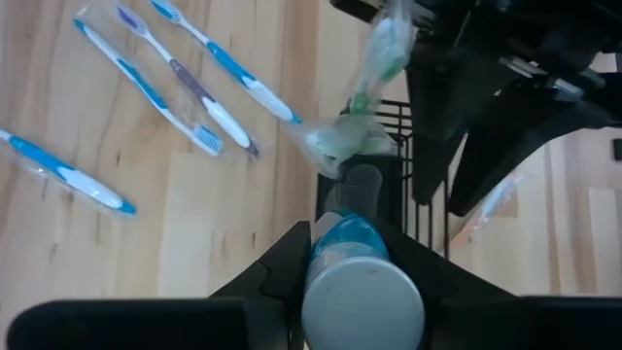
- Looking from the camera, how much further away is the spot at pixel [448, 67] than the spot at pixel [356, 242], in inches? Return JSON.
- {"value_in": 2.5}
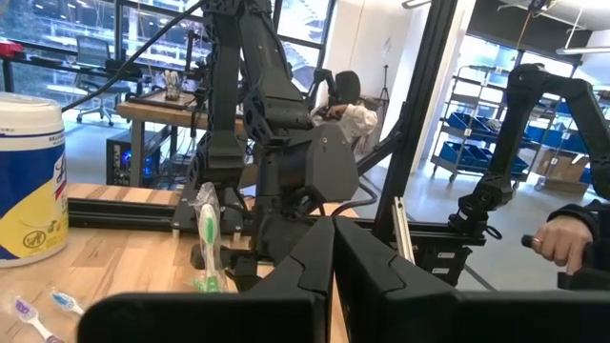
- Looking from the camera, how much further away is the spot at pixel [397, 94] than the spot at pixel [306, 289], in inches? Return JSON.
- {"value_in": 177.6}
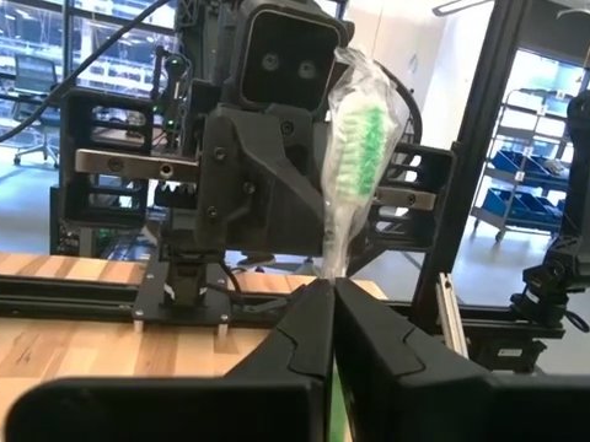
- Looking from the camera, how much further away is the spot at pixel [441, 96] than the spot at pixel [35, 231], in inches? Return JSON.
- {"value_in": 63.7}
